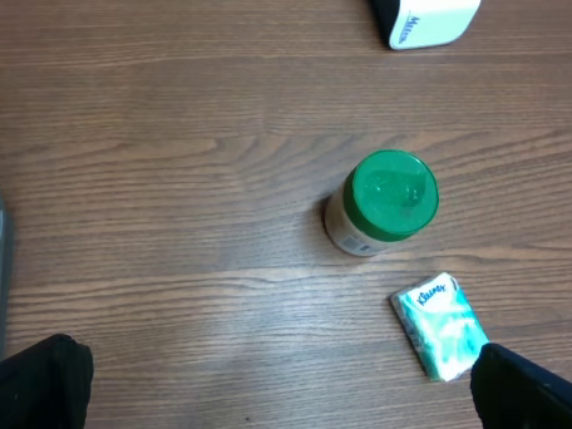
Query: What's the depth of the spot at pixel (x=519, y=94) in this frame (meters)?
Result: 0.441 m
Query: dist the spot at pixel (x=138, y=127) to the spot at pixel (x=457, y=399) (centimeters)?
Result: 36.4 cm
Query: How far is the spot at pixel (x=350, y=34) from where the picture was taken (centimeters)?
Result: 43.1 cm
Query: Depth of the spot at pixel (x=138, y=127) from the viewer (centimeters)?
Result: 36.7 cm
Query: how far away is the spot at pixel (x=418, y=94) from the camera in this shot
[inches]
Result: 16.6 in
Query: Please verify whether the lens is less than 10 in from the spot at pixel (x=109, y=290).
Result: no
